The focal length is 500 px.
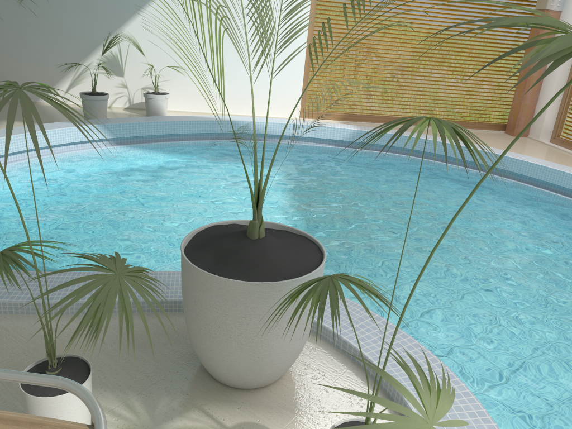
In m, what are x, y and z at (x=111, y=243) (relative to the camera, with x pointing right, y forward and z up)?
(-1.47, 4.18, -0.25)

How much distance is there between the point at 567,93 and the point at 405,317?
7076mm

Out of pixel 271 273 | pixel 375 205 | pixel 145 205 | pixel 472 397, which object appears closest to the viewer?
pixel 271 273

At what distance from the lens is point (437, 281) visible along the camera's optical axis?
4.07 m

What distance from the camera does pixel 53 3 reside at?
768 cm

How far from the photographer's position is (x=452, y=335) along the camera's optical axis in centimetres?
335

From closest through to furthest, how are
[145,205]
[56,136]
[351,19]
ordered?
[145,205] → [56,136] → [351,19]

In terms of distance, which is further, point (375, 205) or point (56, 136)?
point (56, 136)

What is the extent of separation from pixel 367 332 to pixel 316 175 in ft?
13.4

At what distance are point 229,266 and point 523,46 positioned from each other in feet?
4.71

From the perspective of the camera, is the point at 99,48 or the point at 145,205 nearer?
the point at 145,205

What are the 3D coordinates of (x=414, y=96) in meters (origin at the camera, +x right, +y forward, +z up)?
(3.96, 15.25, 3.62)

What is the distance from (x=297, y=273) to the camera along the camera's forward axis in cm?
210

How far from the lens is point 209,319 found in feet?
6.82

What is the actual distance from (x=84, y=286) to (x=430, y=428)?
3.48ft

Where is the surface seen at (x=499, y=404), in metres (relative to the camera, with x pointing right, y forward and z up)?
(1.19, 2.75, -1.06)

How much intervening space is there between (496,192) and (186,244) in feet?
17.8

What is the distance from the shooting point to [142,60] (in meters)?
8.15

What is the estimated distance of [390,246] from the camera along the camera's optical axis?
465 cm

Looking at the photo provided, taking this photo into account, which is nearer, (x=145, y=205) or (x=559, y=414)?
(x=559, y=414)

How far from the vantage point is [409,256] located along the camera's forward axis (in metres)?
4.48

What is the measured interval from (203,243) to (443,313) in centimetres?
212

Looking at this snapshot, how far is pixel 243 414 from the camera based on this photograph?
7.13 ft
